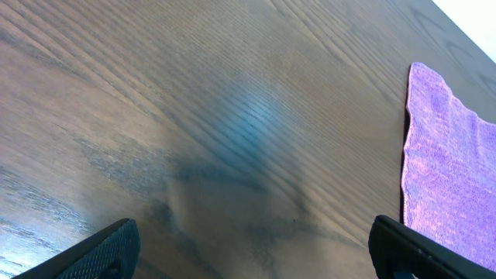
The side of the gripper that the fabric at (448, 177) is on is the right.
For the fingertips to be even with the fabric, the arm must advance 18.8 centimeters.
